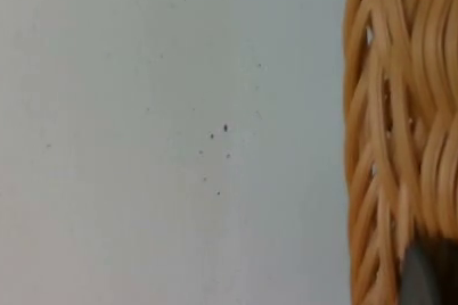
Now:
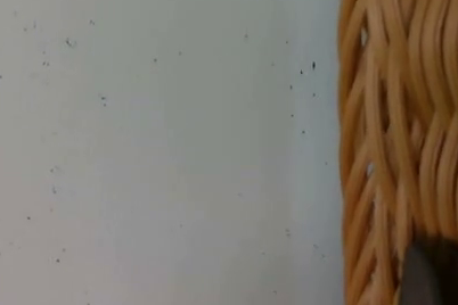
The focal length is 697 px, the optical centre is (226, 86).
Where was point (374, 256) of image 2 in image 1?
moved
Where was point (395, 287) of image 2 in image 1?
moved
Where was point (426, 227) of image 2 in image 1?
moved
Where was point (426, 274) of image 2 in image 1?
on the gripper
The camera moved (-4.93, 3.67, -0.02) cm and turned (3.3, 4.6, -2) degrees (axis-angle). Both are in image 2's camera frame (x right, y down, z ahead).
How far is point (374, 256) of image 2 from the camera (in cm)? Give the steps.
Same point in image 1: it moved, so can't triangulate
Depth ≈ 14.6 cm
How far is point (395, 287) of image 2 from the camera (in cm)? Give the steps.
Same point in image 1: it moved, so can't triangulate
Depth ≈ 14.0 cm
